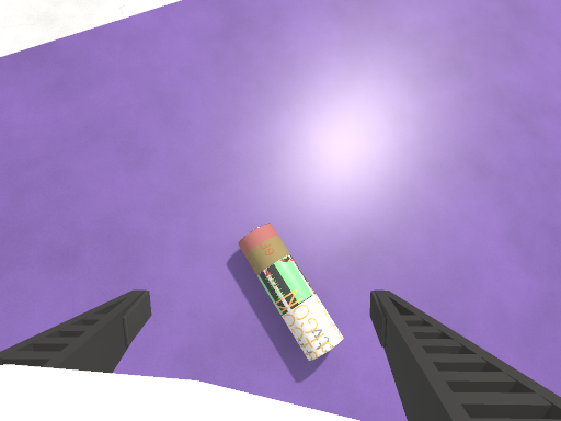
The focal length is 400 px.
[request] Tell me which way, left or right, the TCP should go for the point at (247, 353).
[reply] left
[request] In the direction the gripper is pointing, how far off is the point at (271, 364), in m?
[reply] 0.088 m
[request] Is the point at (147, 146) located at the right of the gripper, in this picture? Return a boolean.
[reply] false
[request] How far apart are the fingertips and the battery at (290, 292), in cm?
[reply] 9.8 cm
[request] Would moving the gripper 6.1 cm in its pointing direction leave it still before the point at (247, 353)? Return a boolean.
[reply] true
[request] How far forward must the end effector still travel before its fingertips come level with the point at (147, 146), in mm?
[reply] 139 mm
